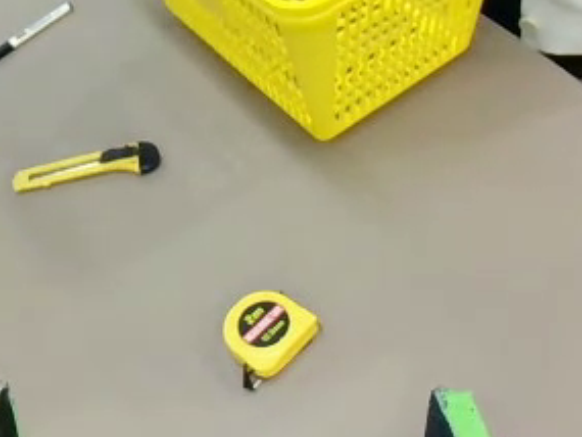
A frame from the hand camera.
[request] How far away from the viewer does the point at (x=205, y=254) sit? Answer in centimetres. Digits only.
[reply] 61.1
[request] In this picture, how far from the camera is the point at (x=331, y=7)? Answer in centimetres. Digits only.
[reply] 48.8
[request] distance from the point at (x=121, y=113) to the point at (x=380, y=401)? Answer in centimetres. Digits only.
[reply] 38.5
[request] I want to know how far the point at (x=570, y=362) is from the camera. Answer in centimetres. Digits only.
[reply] 51.8
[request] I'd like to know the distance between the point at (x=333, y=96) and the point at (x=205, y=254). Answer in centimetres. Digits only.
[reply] 16.7
